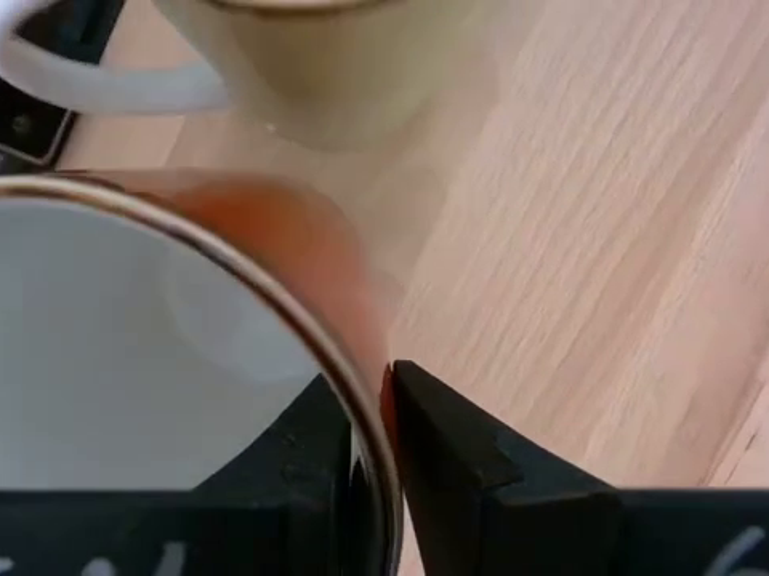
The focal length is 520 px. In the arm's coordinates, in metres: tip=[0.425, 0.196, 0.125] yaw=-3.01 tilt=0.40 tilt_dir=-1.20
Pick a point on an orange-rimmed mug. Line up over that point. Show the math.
Orange-rimmed mug: pixel (82, 320)
Going straight down, the gripper lands at: (377, 379)
Gap right in the image ≈ -0.076 m
Gap up in the image ≈ 0.011 m
Image right, in the arm's axes = (cos(yaw), sin(yaw)) = (cos(-3.01), sin(-3.01)) = (-0.991, -0.131)
Image up, in the arm's axes = (-sin(yaw), cos(yaw)) = (0.131, -0.991)
Move = gap right × image right + gap up × image up = -0.076 × (-0.991, -0.131) + 0.011 × (0.131, -0.991) = (0.077, -0.001) m
Target = tip + move = (0.425, 0.196) + (0.077, -0.001) = (0.502, 0.195) m
Length of the move = √(0.077² + (-0.001)²) = 0.077 m
Already lined up (within 0.02 m)? 0.077 ≥ 0.02, so no
